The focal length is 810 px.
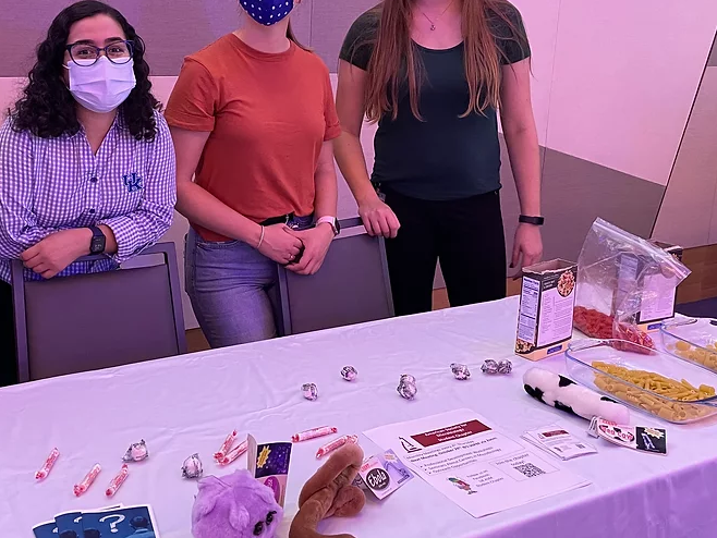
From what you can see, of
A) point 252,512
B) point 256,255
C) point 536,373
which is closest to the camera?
point 252,512

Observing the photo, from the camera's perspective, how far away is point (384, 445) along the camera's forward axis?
129cm

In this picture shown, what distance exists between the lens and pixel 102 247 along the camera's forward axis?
1672 millimetres

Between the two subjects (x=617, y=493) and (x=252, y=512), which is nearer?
(x=252, y=512)

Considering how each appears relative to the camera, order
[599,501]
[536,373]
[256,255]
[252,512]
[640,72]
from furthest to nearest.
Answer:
[640,72] > [256,255] > [536,373] > [599,501] > [252,512]

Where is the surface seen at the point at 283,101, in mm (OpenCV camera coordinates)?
(-178, -399, 1891)

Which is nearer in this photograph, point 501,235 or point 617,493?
point 617,493

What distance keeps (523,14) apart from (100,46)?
233 cm

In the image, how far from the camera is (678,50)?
4.02 m

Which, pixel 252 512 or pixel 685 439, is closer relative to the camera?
pixel 252 512

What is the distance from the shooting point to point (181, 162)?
73.4 inches

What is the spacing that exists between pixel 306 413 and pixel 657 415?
598mm

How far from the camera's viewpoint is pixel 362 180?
2.17 metres

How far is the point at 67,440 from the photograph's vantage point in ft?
4.08

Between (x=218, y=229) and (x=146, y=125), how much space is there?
30 cm

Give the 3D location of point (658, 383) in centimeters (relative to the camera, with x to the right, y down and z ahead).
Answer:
(53, 20, 151)

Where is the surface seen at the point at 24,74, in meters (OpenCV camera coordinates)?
(-1.07, -0.62, 2.46)

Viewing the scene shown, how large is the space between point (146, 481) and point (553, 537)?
57cm

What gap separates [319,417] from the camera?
4.53ft

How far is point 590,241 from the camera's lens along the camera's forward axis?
1.79 meters

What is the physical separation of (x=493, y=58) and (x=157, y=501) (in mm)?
1455

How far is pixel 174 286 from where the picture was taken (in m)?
1.83

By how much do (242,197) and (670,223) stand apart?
3057 mm
